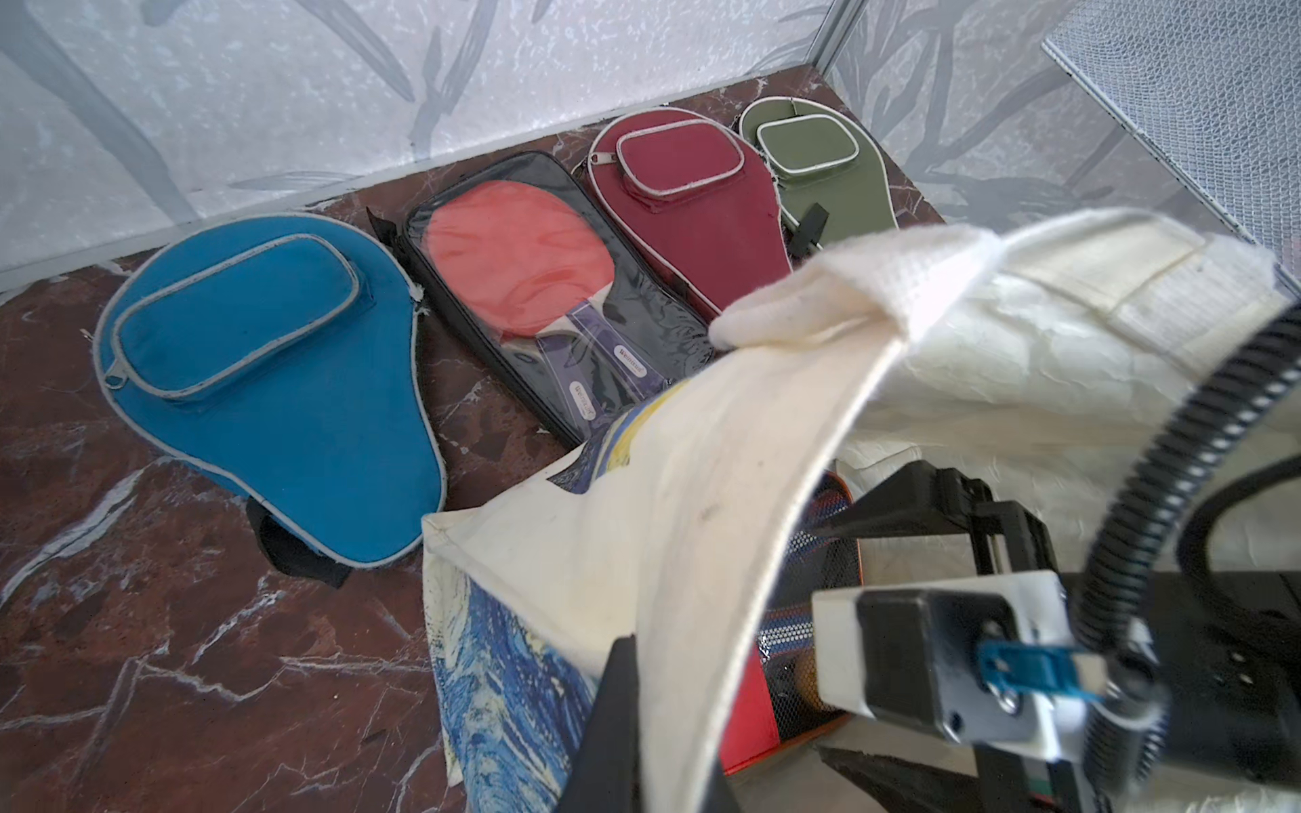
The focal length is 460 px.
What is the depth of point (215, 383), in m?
0.300
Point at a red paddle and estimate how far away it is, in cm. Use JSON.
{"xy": [517, 252], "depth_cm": 40.7}
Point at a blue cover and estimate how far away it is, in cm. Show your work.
Pixel: (264, 337)
Endpoints: (146, 264), (438, 455)
Size in pixels = sqrt((438 - 146)^2 + (455 - 264)^2) = 349 px
Physical size: about 24.9 cm
Distance from the camera = focal length * physical size / size in pixels = 460 * 24.9 / 349 = 32.8 cm
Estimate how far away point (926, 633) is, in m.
0.116
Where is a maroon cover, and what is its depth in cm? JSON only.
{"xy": [679, 179], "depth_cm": 46.3}
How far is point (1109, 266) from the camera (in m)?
0.142
